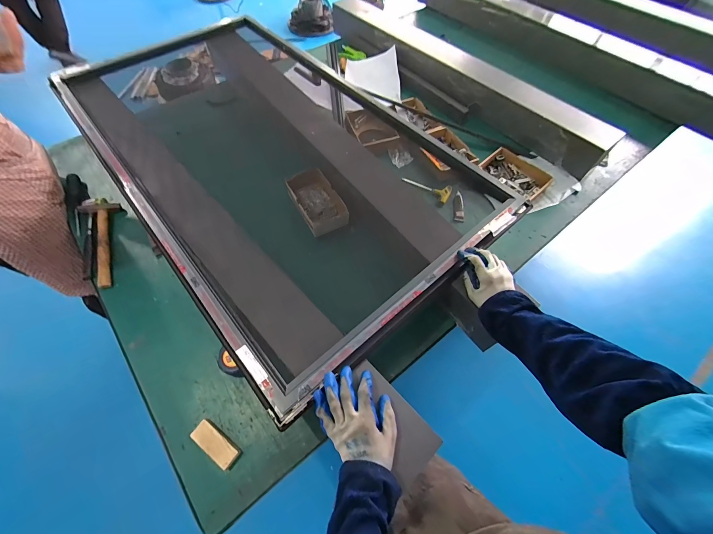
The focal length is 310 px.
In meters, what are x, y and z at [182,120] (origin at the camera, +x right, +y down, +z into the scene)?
(-0.610, -0.514, 1.075)

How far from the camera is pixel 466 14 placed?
1.446 metres

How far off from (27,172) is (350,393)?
926 millimetres

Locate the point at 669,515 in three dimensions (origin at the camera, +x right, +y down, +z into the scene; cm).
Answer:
(24.2, 19.2, 23.7)

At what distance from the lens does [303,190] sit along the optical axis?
0.853 meters

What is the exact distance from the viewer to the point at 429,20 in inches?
59.99

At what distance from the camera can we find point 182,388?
0.633 meters

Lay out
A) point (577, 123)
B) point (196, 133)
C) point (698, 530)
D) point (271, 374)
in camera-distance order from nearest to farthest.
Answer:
point (698, 530) → point (271, 374) → point (577, 123) → point (196, 133)

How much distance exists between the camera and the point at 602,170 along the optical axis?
96.2cm

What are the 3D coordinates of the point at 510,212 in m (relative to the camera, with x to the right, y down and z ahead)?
(0.352, -0.124, 0.699)

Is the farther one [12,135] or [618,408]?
[12,135]

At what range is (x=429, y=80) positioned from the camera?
1.155m

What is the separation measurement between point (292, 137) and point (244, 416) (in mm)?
723

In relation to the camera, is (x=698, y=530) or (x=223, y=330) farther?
(x=223, y=330)

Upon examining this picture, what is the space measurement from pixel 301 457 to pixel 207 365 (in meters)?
0.275

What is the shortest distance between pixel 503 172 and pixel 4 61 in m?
1.053

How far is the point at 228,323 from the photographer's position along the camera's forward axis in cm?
55.4

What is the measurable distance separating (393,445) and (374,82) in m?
1.207

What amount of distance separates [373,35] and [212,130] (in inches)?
29.03

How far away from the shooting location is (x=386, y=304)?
568mm

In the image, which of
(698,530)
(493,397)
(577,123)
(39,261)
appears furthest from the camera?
(577,123)

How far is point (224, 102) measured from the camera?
1.149 m
